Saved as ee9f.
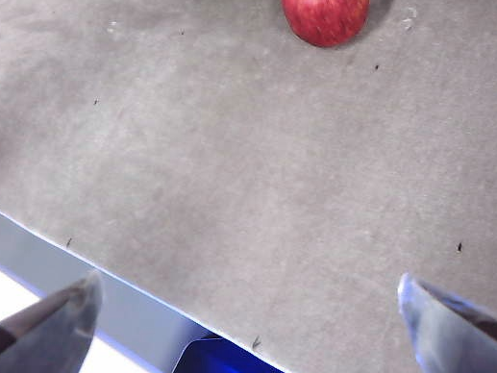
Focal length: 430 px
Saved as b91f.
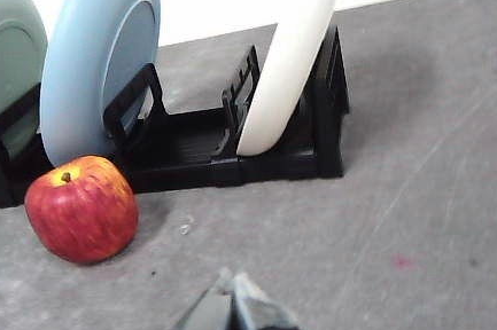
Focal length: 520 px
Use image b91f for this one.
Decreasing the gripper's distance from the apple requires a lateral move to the left.
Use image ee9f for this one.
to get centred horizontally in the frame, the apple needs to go left.
